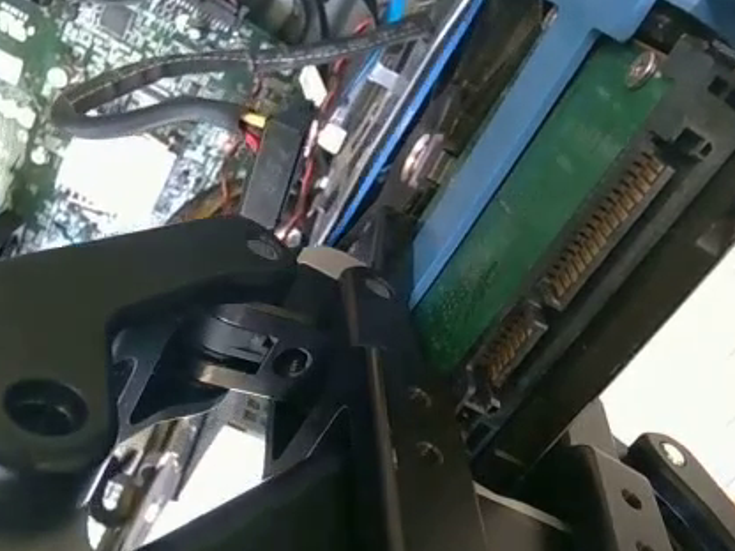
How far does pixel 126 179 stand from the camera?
13.58 inches

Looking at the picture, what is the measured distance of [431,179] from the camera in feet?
0.522

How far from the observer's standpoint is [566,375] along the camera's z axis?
0.344 ft

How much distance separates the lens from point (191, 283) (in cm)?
9.8

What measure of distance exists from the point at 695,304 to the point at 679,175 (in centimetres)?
32.9

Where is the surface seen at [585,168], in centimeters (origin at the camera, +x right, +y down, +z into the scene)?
(3.2, -1.6, 10.1)

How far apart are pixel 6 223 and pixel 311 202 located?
0.157m

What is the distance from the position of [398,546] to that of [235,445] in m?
0.180

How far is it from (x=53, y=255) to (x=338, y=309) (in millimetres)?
44

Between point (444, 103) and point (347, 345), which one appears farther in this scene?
point (444, 103)

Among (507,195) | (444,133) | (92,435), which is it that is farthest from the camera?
(444,133)

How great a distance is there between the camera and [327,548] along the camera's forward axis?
0.245ft

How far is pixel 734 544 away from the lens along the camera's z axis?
0.098 metres

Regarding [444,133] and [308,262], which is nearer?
[308,262]

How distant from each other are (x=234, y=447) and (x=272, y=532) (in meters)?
0.173

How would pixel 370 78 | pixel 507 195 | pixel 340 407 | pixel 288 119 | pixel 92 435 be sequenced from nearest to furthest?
pixel 92 435 < pixel 340 407 < pixel 507 195 < pixel 288 119 < pixel 370 78

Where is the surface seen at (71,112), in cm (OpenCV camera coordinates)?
(-6.9, -3.8, 16.8)

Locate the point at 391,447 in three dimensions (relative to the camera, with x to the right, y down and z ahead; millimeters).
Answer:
(3, 20, 82)

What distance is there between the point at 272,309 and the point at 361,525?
1.59 inches

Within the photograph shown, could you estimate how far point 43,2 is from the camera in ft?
1.009

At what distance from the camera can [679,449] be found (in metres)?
0.119

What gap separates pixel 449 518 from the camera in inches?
2.97
